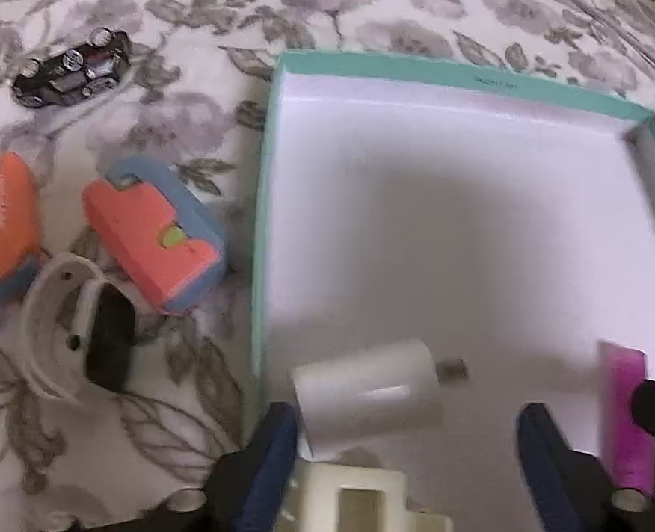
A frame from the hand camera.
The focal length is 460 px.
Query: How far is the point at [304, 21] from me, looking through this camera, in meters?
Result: 0.265 m
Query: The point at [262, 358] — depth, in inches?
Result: 6.0 in
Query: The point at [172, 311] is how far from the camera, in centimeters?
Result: 17.4 cm
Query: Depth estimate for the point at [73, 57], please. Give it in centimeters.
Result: 20.5 cm
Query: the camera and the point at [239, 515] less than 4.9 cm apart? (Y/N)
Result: N
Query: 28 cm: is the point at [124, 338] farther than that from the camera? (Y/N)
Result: N
